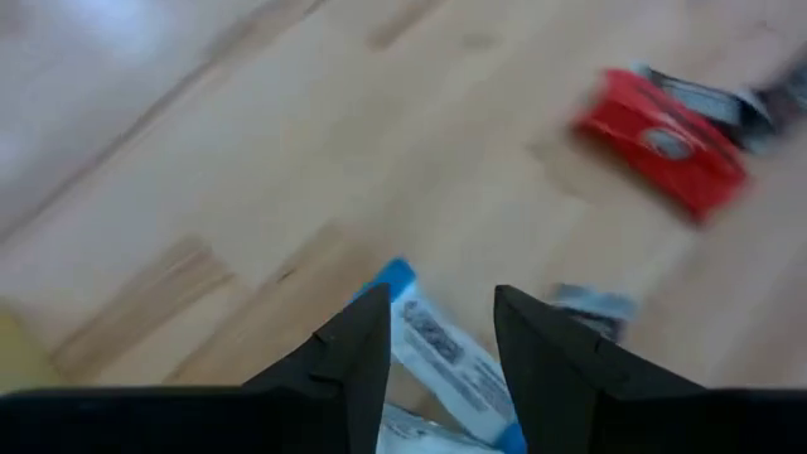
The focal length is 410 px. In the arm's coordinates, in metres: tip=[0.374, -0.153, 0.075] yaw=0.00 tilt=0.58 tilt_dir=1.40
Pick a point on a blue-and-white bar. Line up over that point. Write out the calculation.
Blue-and-white bar: pixel (444, 360)
Going straight down, the gripper lands at: (416, 310)
Gap right in the image ~ 0.011 m
Gap up in the image ~ -0.020 m
Image right, in the arm's axes = (cos(yaw), sin(yaw)) = (cos(0.00), sin(0.00)) = (1.000, 0.000)
Image up, in the arm's axes = (-sin(yaw), cos(yaw)) = (0.000, 1.000)
Move = gap right * image right + gap up * image up = 0.011 * (1.000, 0.000) + (-0.020) * (0.000, 1.000) = (0.011, -0.020) m
New position = tip + move = (0.374, -0.153) + (0.011, -0.020) = (0.385, -0.173) m
Length of the move = sqrt(0.011**2 + (-0.020)**2) = 0.023 m
Lined up to begin with (within 0.02 m)? 0.023 >= 0.02, so no
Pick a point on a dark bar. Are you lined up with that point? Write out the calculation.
Dark bar: pixel (593, 304)
Going straight down, the gripper lands at: (416, 310)
Gap right in the image ~ 0.078 m
Gap up in the image ~ 0.002 m
Image right, in the arm's axes = (cos(yaw), sin(yaw)) = (cos(0.00), sin(0.00)) = (1.000, 0.000)
Image up, in the arm's axes = (-sin(yaw), cos(yaw)) = (0.000, 1.000)
Move = gap right * image right + gap up * image up = 0.078 * (1.000, 0.000) + 0.002 * (0.000, 1.000) = (0.078, 0.002) m
New position = tip + move = (0.374, -0.153) + (0.078, 0.002) = (0.452, -0.151) m
Length of the move = sqrt(0.078**2 + 0.002**2) = 0.078 m
Lined up (within 0.02 m)? 0.078 >= 0.02, so no
